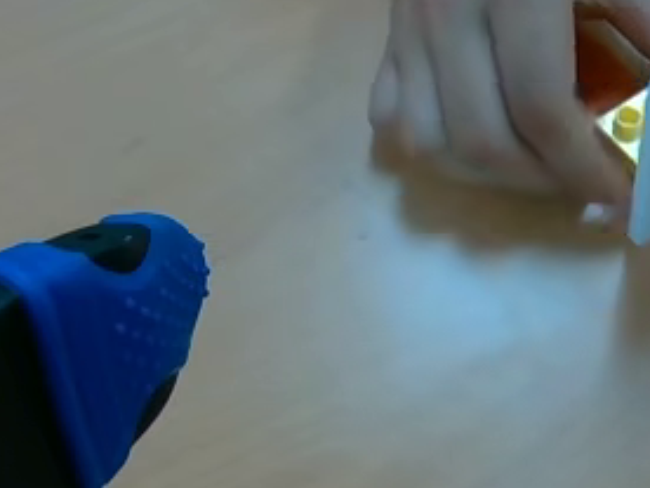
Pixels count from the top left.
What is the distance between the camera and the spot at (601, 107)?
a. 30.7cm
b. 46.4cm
a
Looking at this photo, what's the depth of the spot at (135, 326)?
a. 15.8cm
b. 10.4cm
b
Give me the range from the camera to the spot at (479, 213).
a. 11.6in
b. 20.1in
a
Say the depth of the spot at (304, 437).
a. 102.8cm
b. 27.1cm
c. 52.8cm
b
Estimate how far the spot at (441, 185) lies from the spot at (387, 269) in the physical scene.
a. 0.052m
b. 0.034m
b
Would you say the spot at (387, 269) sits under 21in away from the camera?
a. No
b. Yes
b
